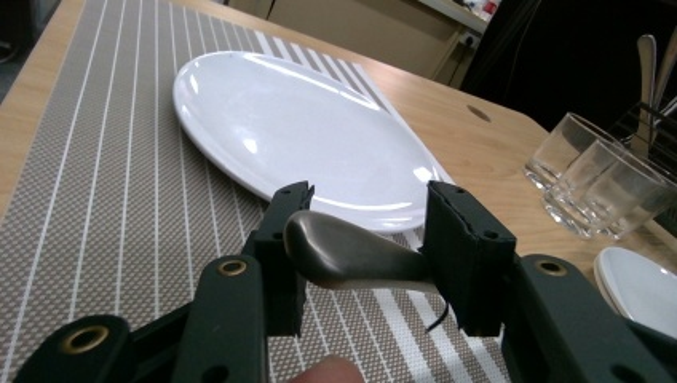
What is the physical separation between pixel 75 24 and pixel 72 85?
83 mm

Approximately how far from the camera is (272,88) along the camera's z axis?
0.953ft

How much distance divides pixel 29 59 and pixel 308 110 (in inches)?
7.16

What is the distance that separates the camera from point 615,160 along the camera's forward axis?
1.065 feet

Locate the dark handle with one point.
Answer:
(352, 257)

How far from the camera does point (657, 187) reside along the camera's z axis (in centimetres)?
32.0

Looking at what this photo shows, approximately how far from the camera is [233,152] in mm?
202

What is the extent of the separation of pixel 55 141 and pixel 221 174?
0.253 ft

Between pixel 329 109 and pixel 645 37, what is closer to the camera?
pixel 329 109

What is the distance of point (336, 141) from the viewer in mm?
281

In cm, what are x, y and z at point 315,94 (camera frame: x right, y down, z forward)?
(-2.0, -8.8, 31.6)

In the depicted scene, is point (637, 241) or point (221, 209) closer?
point (221, 209)

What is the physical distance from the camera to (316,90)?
31.9 cm

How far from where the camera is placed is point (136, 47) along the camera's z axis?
25.8cm

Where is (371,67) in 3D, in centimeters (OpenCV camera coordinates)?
(4.8, -17.7, 49.7)

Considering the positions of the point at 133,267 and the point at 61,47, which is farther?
the point at 61,47

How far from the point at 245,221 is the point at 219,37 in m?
0.243

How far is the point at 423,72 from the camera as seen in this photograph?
2029 mm
